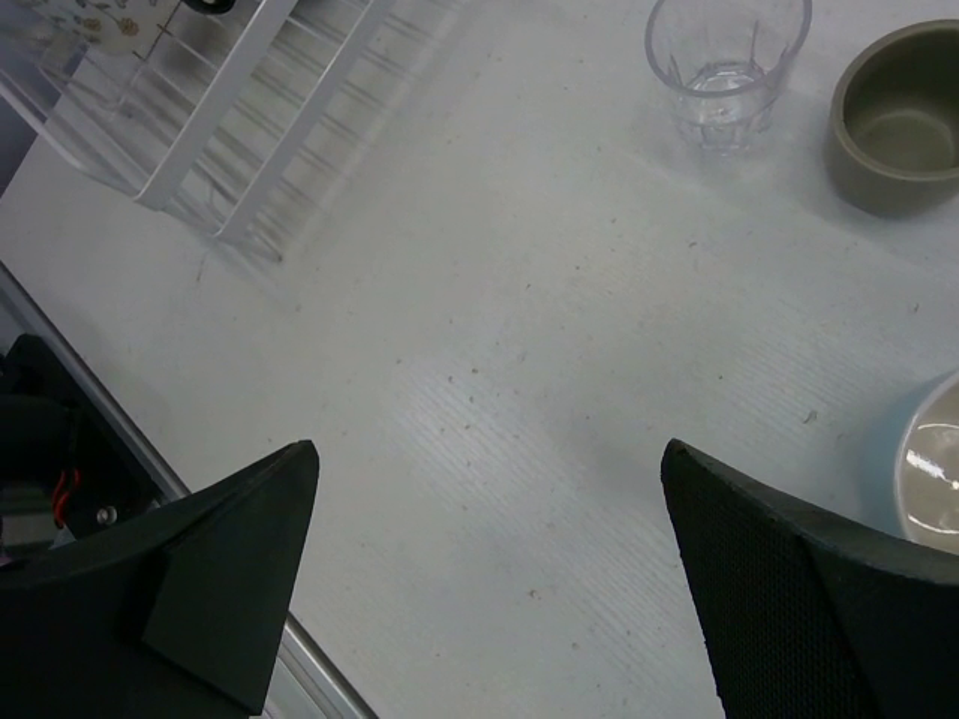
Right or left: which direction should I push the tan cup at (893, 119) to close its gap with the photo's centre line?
Left.
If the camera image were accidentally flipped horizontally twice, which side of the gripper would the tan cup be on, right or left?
Right.
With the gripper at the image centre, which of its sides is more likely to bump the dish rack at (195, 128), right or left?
Left.
